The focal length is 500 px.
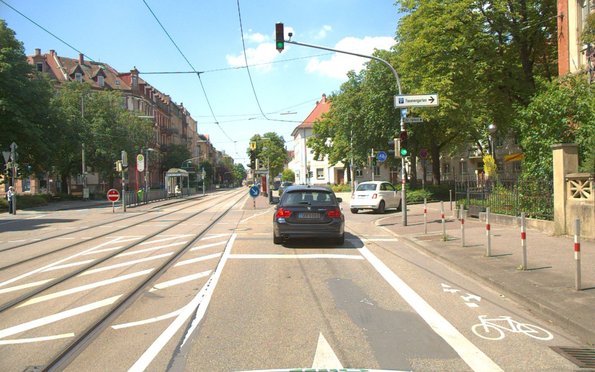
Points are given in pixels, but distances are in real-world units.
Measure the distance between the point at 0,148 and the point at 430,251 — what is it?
35.2 m

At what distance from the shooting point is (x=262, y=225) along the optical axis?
17.3m

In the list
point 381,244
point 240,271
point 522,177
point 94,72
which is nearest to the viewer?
point 240,271

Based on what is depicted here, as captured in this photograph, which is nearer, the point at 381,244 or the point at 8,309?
the point at 8,309

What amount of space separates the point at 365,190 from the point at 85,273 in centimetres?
1656

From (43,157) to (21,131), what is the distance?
849cm

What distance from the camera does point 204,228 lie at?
1702 cm

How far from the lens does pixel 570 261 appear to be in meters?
8.39

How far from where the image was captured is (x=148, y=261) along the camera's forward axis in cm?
966

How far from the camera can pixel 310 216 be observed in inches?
451

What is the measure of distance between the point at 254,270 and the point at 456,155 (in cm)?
6575

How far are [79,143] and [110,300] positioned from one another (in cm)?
4342

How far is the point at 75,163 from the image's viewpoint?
55.4 meters

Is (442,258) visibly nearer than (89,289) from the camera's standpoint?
No

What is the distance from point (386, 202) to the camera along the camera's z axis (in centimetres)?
2407

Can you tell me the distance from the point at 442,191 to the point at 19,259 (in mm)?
30639

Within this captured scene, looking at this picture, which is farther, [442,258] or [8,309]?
[442,258]

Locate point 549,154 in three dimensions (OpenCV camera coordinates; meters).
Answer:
(6.33, -0.70, 12.79)

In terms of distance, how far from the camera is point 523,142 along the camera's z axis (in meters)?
13.8

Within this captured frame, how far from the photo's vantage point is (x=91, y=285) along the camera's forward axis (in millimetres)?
7393

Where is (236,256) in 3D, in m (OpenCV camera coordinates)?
(-1.35, 1.44, 10.31)

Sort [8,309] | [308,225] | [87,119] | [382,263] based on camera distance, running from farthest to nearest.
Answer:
[87,119]
[308,225]
[382,263]
[8,309]

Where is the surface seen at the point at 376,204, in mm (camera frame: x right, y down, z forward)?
(3442, 954, 23163)
